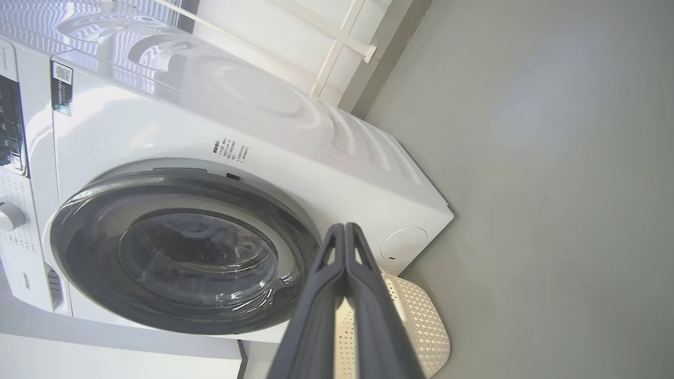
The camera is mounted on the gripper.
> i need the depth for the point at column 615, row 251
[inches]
Approximately 11.6in.
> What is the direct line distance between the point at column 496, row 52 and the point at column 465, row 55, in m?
Approximately 0.109m.
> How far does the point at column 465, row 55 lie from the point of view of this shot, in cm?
Approximately 65.9cm.
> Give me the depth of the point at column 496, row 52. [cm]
Approximately 56.3cm.
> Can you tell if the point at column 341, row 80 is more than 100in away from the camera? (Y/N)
N.
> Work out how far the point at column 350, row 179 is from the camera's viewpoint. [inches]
Approximately 16.3in.
